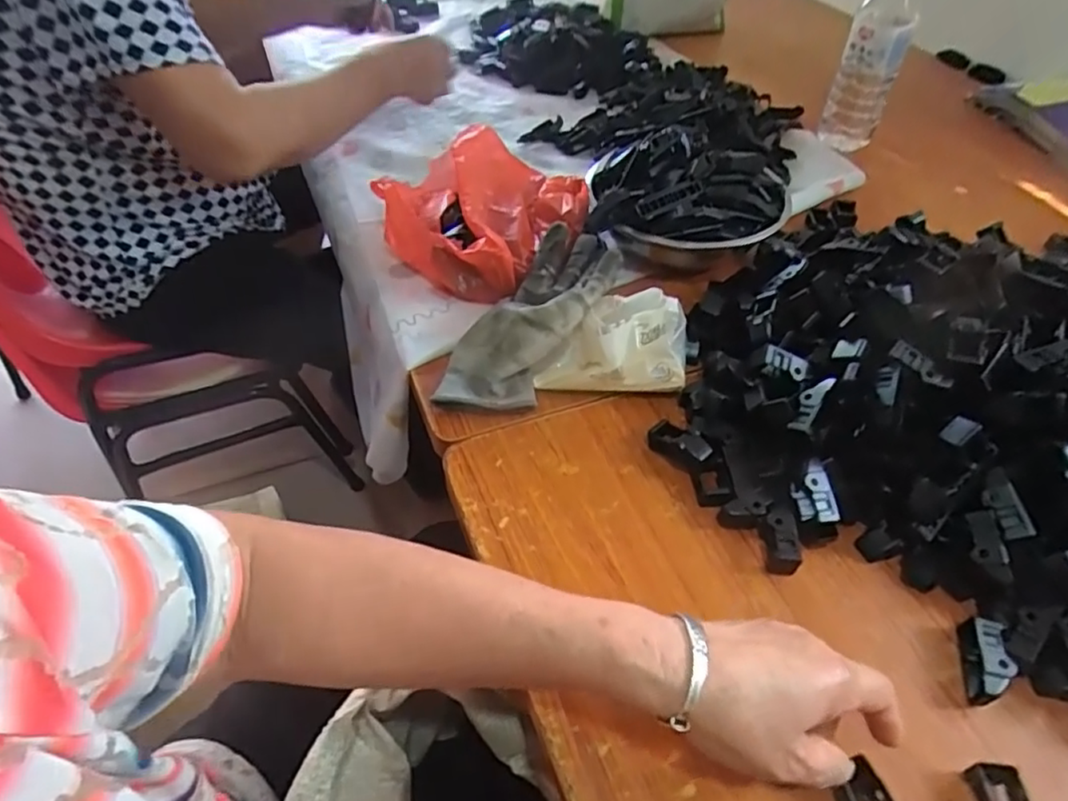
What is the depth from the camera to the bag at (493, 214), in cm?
66.5
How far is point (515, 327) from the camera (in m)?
0.540
